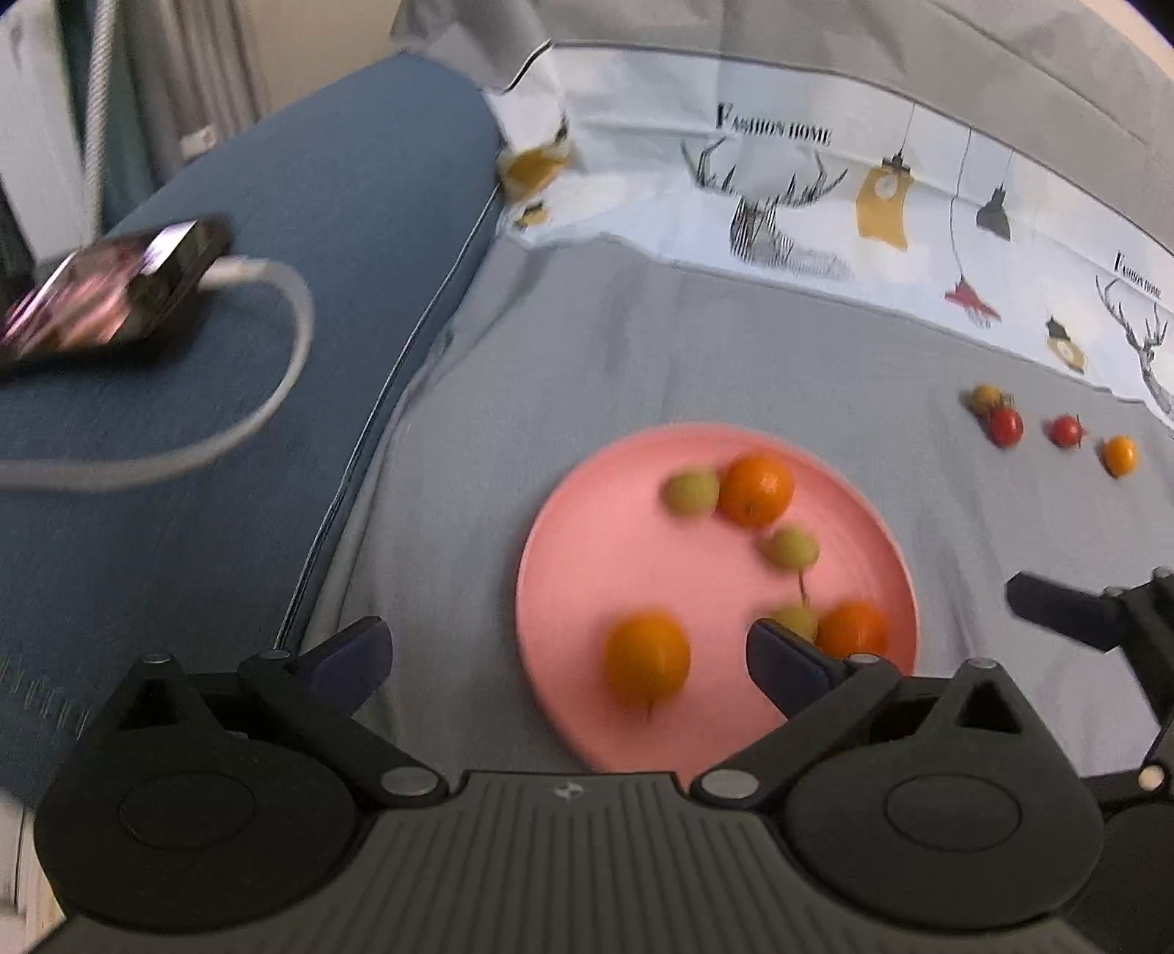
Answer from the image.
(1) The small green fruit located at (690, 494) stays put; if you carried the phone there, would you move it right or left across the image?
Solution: Right.
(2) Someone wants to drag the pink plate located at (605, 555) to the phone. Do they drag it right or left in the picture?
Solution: Left.
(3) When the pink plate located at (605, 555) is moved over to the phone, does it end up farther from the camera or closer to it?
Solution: Closer.
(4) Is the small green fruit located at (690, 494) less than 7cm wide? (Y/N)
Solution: Y.
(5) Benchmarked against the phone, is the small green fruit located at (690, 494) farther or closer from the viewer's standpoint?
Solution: Farther.
